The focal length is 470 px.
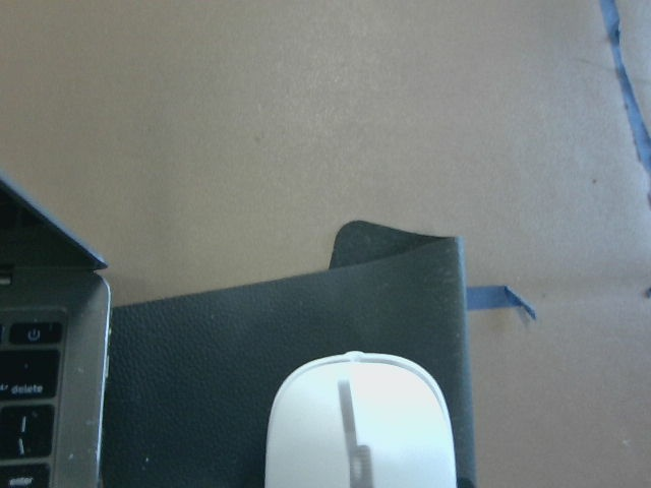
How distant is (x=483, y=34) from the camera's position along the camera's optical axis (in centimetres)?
24.1

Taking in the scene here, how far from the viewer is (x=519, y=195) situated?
0.723 ft

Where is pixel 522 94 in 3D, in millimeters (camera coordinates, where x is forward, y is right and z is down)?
(236, 98, -76)

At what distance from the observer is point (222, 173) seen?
20.1 cm

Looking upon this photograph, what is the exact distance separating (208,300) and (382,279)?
7.0cm

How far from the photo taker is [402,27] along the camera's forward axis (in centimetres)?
23.5

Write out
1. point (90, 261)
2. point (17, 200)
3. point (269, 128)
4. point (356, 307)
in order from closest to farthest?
point (17, 200) < point (90, 261) < point (356, 307) < point (269, 128)

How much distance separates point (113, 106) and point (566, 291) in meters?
0.214

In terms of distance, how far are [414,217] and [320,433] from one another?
106 millimetres

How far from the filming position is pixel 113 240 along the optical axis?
187 mm

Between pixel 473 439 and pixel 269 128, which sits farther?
pixel 269 128

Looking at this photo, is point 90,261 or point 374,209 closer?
point 90,261

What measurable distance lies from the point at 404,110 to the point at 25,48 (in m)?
0.168

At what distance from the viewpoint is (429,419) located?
0.143 m

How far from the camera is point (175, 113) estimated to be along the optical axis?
0.205 metres

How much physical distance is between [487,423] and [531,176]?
11.4 cm

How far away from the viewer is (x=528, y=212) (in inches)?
8.61

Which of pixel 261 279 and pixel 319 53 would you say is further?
pixel 319 53

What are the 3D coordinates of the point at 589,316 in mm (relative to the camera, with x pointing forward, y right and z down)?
(210, 117, 31)

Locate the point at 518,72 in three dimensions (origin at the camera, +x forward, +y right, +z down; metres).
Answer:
(0.238, 0.097, -0.088)

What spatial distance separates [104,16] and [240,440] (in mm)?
191

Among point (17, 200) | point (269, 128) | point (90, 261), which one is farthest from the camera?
point (269, 128)

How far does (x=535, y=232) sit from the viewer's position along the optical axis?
21.7 cm
